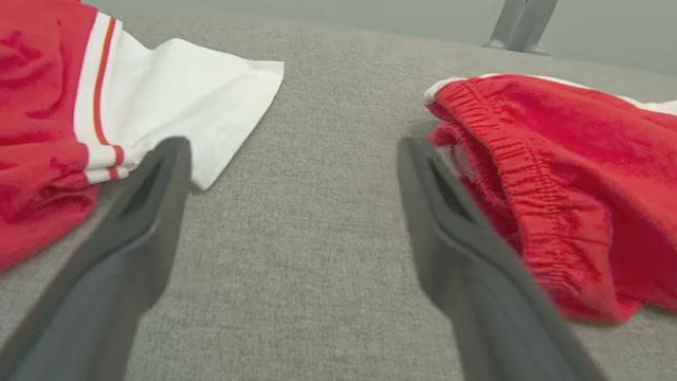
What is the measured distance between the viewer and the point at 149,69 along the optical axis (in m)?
0.288

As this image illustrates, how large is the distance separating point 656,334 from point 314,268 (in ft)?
0.466

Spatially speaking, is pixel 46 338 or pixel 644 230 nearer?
pixel 46 338

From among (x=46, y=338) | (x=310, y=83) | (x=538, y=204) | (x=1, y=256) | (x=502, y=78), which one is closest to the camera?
(x=46, y=338)

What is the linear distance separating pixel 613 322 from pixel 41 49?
28.6 centimetres

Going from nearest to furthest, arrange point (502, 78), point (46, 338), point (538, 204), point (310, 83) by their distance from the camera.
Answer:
1. point (46, 338)
2. point (538, 204)
3. point (502, 78)
4. point (310, 83)

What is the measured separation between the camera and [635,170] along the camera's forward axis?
0.252 meters

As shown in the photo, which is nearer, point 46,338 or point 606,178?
point 46,338

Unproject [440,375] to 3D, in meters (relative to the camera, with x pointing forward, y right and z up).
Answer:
(0.199, 0.036, -0.065)

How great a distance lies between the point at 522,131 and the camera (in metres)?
0.230

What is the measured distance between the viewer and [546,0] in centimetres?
73.8

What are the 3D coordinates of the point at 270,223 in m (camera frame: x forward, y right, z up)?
(0.230, -0.030, -0.014)

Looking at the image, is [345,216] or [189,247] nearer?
[189,247]

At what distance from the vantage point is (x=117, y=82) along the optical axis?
10.79 inches

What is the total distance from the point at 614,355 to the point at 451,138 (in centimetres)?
11.4

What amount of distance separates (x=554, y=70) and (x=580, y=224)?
0.256 metres

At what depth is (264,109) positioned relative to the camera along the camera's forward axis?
0.284 meters

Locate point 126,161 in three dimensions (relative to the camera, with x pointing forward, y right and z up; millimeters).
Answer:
(211, -90, 12)

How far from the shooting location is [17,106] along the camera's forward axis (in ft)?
0.724

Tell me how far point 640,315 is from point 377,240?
0.113m

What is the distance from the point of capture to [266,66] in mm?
312

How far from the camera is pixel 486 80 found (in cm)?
26.5

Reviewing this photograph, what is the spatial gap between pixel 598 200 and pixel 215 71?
8.09 inches
